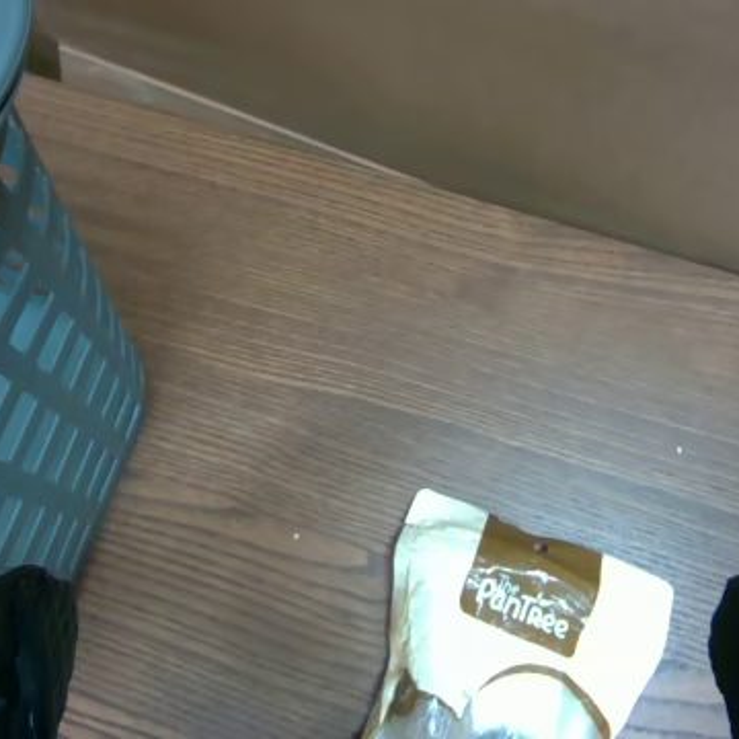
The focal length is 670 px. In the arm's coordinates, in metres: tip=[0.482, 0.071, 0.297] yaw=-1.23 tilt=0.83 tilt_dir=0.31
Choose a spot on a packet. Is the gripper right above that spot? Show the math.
Packet: at (528, 623)
Going straight down, the gripper lands at: (365, 628)
Gap right in the picture: about 0.087 m
Gap up in the picture: about 0.003 m
Picture right, in the arm's axes = (cos(yaw), sin(yaw)) = (cos(-1.23), sin(-1.23)) = (0.334, -0.942)
Picture up, in the arm's axes = (-sin(yaw), cos(yaw)) = (0.942, 0.334)
Move = gap right * picture right + gap up * picture up = 0.087 * (0.334, -0.942) + 0.003 * (0.942, 0.334) = (0.032, -0.081) m
New position = tip + move = (0.482, 0.071) + (0.032, -0.081) = (0.514, -0.010) m
Distance to move = sqrt(0.032^2 + (-0.081)^2) = 0.087 m
Lined up (within 0.02 m)? 0.087 >= 0.02, so no
